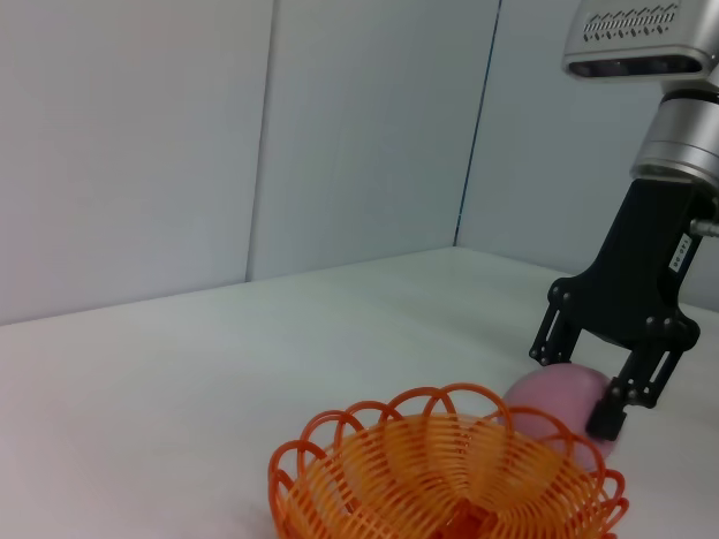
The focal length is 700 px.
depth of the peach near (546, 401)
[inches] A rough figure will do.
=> ~15 inches
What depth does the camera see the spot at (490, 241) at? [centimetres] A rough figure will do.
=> ~95 centimetres
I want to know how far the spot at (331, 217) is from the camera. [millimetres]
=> ~741 millimetres
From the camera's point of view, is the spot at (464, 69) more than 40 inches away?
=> no
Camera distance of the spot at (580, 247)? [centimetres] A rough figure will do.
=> ~88 centimetres
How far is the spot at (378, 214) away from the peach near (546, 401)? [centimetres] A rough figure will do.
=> ~45 centimetres
